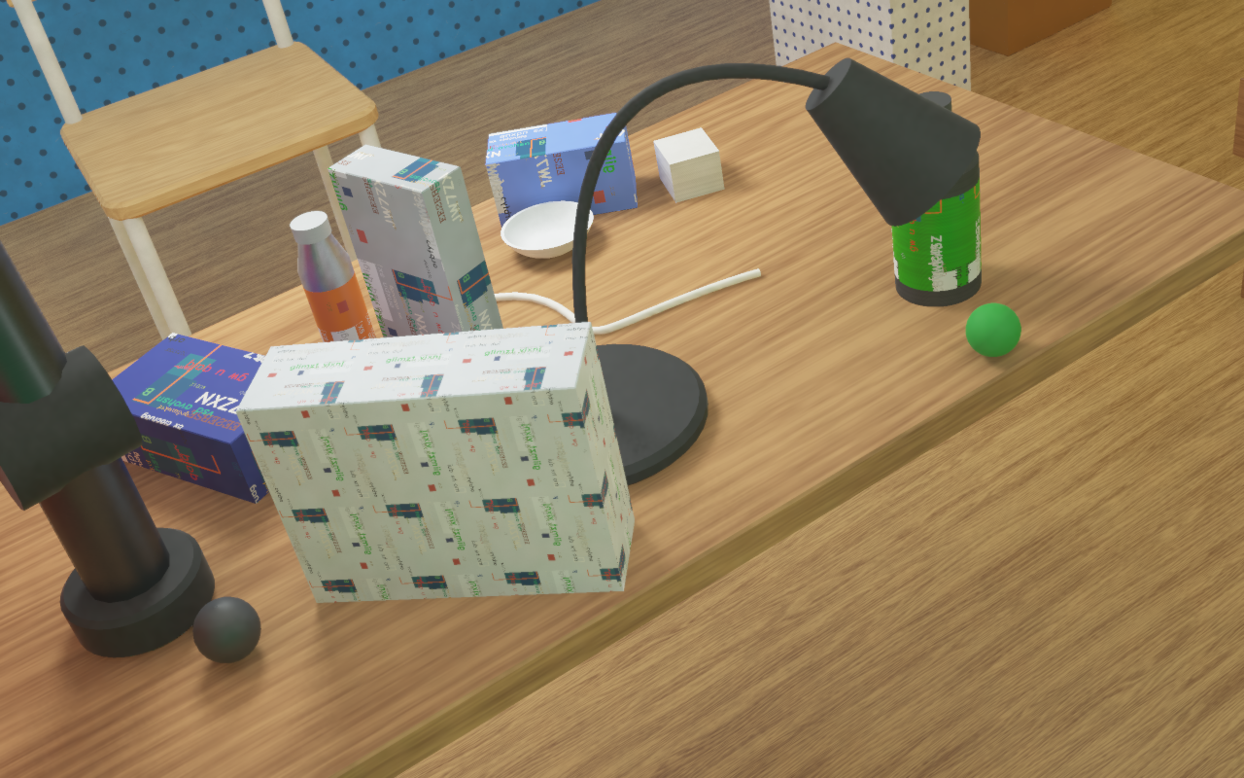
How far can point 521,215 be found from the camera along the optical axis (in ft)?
4.208

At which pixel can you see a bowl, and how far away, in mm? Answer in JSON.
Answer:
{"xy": [542, 229], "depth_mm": 1286}

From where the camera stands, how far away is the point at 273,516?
1019 mm

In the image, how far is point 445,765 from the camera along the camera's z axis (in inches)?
65.69

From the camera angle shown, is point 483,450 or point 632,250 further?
point 632,250

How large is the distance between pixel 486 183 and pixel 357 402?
2117 millimetres

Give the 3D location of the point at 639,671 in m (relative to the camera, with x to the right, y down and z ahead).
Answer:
(0.023, 0.355, 1.736)

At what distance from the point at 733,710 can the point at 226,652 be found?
89.9 centimetres

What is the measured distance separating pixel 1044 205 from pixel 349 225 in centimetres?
58.4

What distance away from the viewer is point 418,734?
0.835 metres

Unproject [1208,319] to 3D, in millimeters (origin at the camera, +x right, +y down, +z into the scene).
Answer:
(896, -106, 2110)

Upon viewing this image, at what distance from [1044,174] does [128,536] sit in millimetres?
818

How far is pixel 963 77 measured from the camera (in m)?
2.625

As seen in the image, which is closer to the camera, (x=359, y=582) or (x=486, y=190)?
(x=359, y=582)

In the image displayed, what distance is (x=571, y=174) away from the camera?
4.187 feet

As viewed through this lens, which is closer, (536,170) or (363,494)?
(363,494)

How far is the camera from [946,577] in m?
1.776

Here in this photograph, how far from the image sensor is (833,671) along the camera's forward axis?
1.683m
